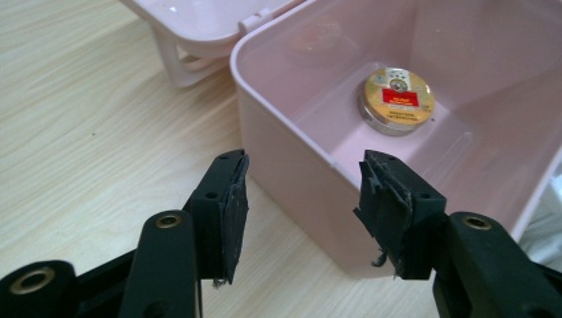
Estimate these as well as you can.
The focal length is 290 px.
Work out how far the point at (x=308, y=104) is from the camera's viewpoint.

290 millimetres.

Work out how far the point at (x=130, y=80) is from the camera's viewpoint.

293 millimetres.

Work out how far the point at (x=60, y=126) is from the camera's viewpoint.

264 millimetres.

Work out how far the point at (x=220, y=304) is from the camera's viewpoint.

212 millimetres.

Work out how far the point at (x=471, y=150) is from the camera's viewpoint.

287 millimetres.

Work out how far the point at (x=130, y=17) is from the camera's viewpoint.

333 millimetres.

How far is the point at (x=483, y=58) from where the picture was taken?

252 millimetres.

